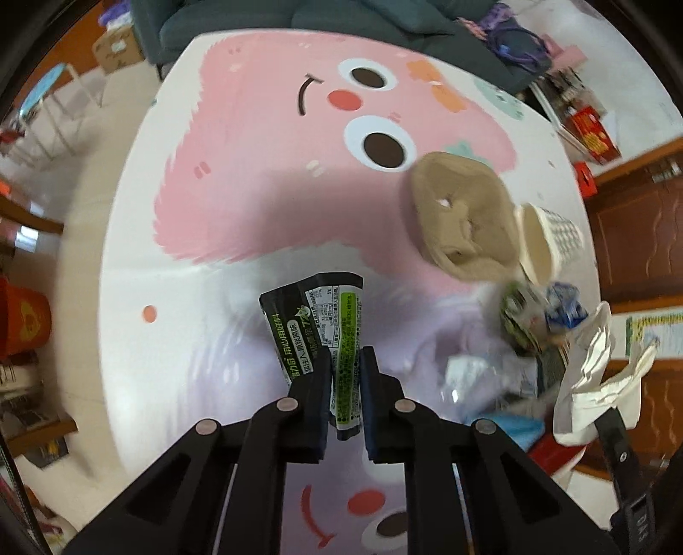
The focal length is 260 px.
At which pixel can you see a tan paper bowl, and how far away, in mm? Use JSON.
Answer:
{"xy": [461, 218], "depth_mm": 215}

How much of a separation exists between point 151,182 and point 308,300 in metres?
0.17

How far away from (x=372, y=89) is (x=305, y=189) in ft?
0.50

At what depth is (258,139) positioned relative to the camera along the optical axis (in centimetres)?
18.3

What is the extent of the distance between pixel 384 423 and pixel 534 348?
0.22 m

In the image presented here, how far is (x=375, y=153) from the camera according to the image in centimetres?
20.5

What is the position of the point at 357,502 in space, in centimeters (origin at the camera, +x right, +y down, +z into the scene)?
(1.3, 17.6, 16.3)

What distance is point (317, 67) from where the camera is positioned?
20.8 cm

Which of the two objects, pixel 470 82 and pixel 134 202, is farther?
pixel 470 82

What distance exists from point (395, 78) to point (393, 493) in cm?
42.4

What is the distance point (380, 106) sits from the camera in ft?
0.71

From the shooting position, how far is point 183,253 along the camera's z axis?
0.16 meters

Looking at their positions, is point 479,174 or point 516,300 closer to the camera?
point 479,174

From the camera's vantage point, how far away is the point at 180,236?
0.16 metres

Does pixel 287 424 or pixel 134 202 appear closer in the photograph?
pixel 287 424

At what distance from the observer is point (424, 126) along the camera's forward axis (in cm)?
22.5

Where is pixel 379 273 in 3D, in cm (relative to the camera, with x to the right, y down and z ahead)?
(2.8, -1.1, 19.1)

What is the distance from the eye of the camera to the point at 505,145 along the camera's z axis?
0.844 ft
